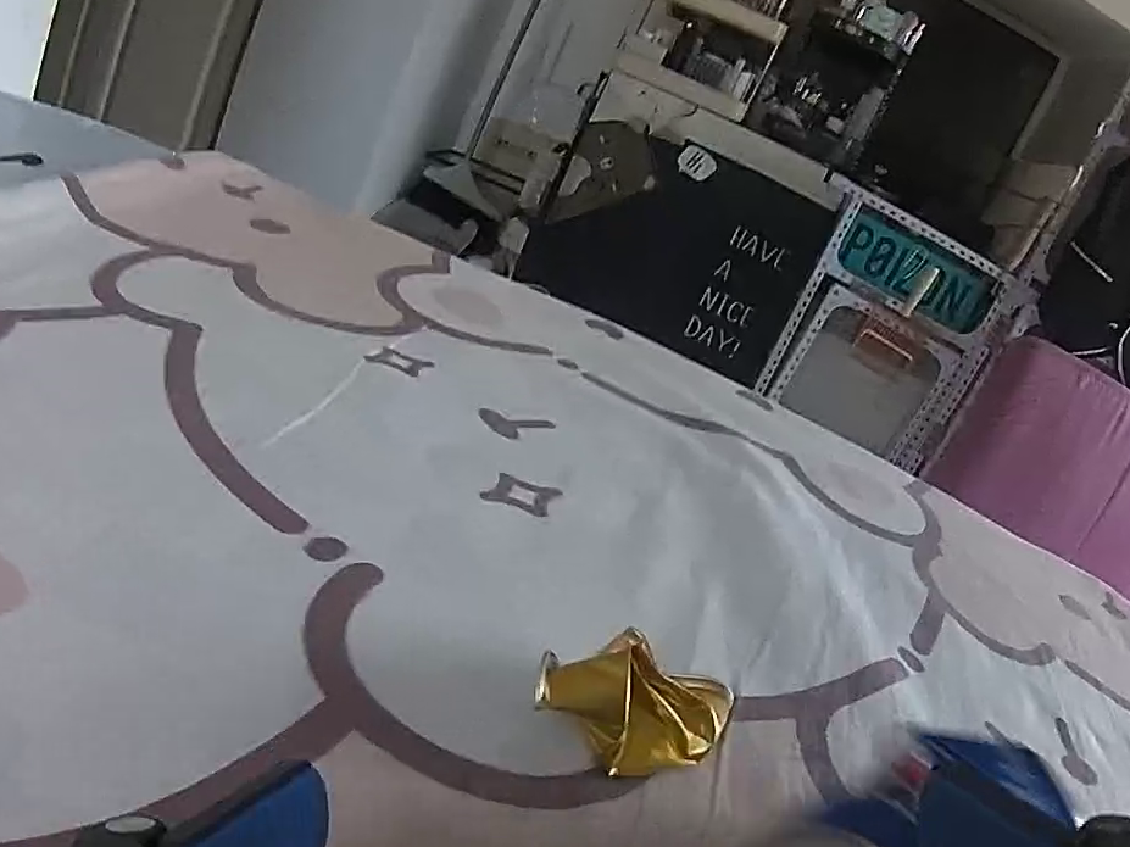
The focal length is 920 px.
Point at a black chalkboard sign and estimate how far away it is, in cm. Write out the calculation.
Location: (703, 265)
Edges: (601, 207), (796, 299)
Apparent size = √((796 - 601)² + (299 - 207)²) = 216 px
Physical size ≈ 50.1 cm
Distance = focal length · physical size / apparent size = 920 · 50.1 / 216 = 213.4 cm
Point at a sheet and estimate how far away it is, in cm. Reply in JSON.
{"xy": [67, 501], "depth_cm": 23.6}
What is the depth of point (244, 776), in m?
0.19
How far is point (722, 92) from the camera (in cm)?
189.4
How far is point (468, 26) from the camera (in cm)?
200.3
